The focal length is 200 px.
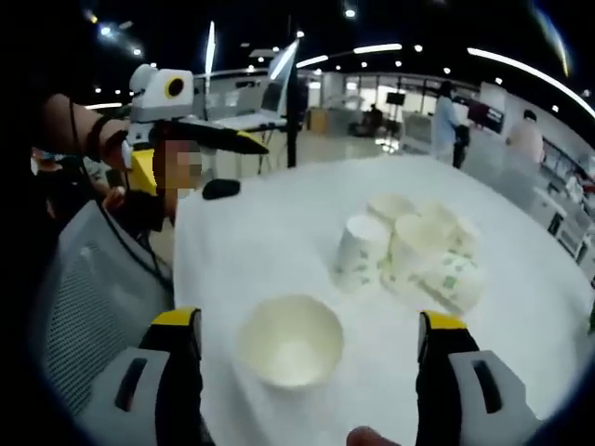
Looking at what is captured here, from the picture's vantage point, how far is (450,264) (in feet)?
0.654

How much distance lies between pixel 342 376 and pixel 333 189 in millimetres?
407

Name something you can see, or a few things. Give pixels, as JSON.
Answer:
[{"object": "grey mesh chair", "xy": [93, 297]}]

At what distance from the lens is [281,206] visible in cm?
40.5

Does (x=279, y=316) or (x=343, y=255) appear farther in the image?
(x=343, y=255)

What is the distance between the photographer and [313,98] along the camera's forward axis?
5013mm

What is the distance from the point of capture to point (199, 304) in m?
0.209

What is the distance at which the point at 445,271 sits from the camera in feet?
0.653

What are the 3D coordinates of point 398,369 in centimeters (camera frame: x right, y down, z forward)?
(9.5, 15.0, 14.9)

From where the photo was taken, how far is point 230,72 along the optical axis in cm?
418.3

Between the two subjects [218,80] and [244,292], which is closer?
[244,292]

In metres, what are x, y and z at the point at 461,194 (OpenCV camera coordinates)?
(0.533, -0.108, 0.525)

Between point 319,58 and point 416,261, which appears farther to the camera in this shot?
point 319,58

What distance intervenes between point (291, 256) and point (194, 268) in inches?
5.90

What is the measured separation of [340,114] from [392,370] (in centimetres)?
544.0

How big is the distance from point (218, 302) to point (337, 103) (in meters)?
5.968

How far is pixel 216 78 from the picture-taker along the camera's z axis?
4.120m

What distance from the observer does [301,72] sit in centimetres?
464.9
